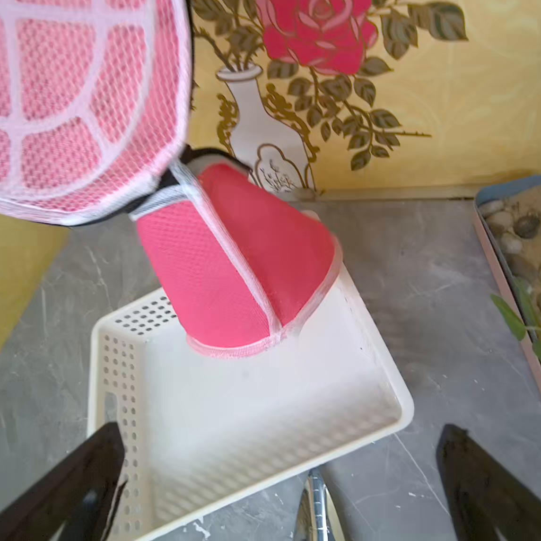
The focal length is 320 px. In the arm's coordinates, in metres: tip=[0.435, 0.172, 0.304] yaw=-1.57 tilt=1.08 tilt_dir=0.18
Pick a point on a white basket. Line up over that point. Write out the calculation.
White basket: at (228, 425)
Going straight down, the gripper lands at: (367, 474)
Offset right in the picture ≈ -0.161 m
Offset up in the picture ≈ 0.046 m
Picture right, in the arm's axes = (cos(yaw), sin(yaw)) = (cos(-1.57), sin(-1.57)) = (0.001, -1.000)
Picture up, in the arm's axes = (-sin(yaw), cos(yaw)) = (1.000, 0.001)
Move = offset right × picture right + offset up × picture up = -0.161 × (0.001, -1.000) + 0.046 × (1.000, 0.001) = (0.046, 0.161) m
New position = tip + move = (0.435, 0.172) + (0.046, 0.161) = (0.481, 0.333) m
Length of the move = √(0.046² + 0.161²) = 0.167 m
Lined up before the move (within 0.02 m)? 0.167 ≥ 0.02, so no
